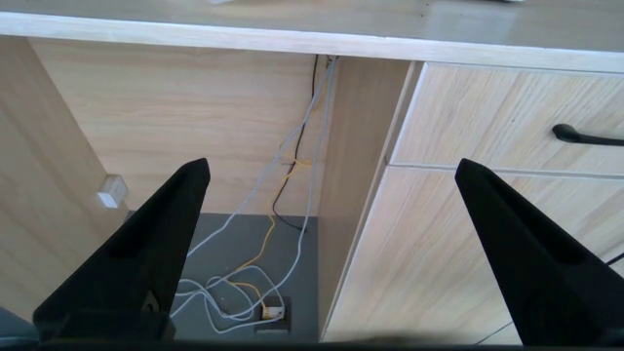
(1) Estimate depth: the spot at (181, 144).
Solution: 101.7 cm
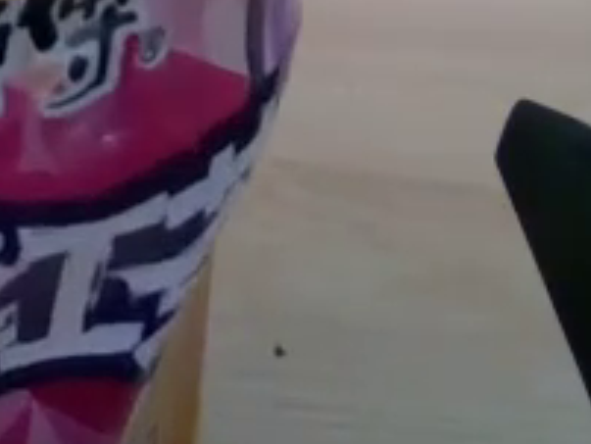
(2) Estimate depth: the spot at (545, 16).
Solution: 39.1 cm
